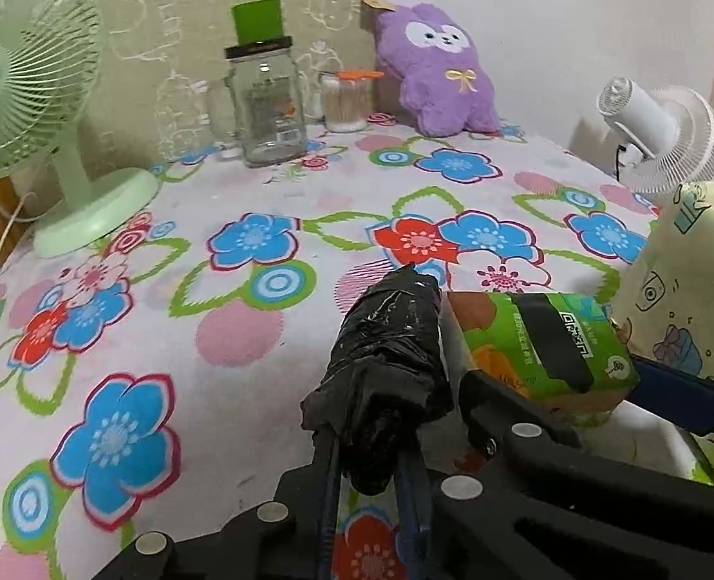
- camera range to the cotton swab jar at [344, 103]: 46.3 cm
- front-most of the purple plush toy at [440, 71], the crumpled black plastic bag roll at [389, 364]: the crumpled black plastic bag roll
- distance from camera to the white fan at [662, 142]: 53.9 cm
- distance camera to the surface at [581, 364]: 12.7 cm
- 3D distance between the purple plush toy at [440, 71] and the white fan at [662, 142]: 47.6 cm
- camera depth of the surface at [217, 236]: 30.6 cm
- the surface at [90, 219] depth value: 33.8 cm
